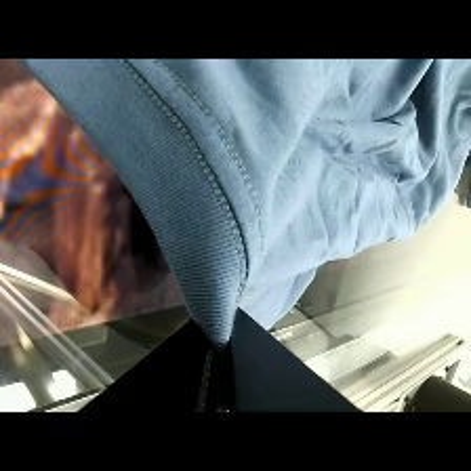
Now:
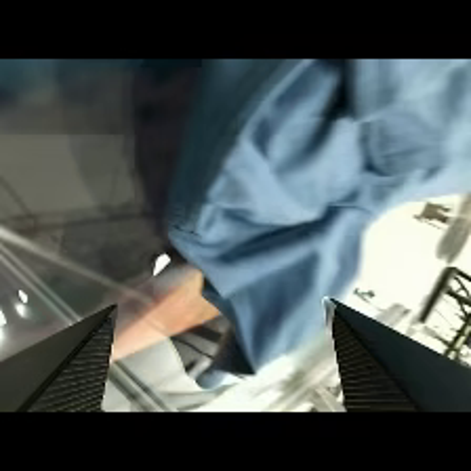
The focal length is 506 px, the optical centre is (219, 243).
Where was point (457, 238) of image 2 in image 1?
out of view
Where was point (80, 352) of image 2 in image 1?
on the gripper
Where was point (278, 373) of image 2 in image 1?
hidden
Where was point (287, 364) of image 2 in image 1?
hidden
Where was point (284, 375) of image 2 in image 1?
hidden
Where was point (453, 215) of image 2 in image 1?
out of view
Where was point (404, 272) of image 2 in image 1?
[452, 286]
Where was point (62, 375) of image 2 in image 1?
on the gripper
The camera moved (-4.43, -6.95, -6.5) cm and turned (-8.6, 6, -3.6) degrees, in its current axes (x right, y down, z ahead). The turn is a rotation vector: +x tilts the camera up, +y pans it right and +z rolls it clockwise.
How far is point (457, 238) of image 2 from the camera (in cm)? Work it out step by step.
In image 1: out of view, so can't triangulate
Depth ≈ 88.3 cm
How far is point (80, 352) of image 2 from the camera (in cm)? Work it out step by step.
In image 1: it moves with the camera, so can't triangulate
Depth ≈ 10.4 cm
